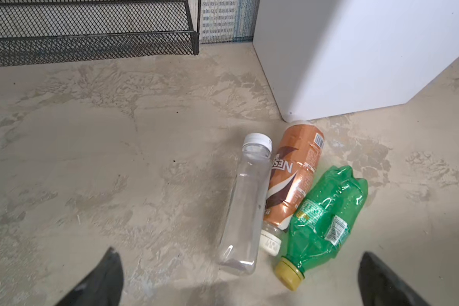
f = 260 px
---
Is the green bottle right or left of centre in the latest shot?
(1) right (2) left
1
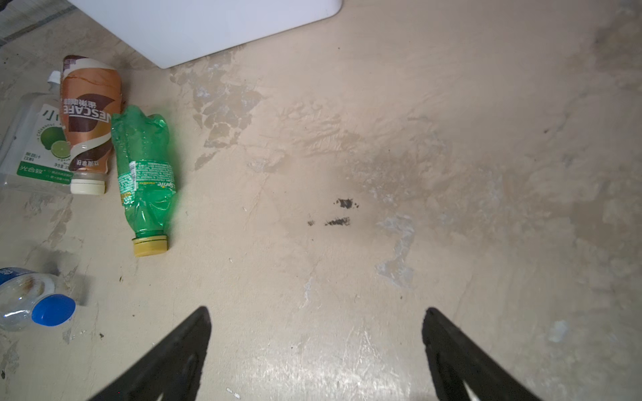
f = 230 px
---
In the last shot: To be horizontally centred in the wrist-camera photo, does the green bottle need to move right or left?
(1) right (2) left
1
